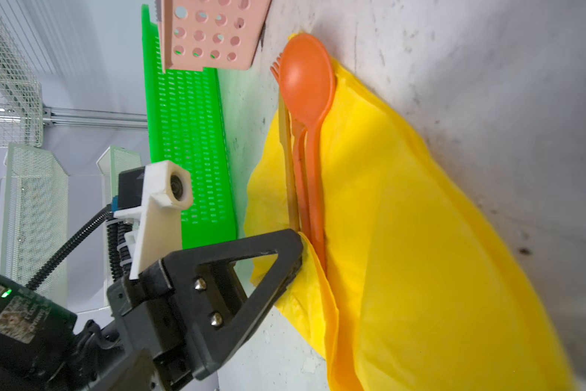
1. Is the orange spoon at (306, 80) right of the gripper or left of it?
Right.
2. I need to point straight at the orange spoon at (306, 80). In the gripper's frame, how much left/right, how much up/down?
Move the gripper 2.4 cm to the right and 8.7 cm up.
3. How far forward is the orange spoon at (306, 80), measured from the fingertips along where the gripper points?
About 9.8 cm along the axis.
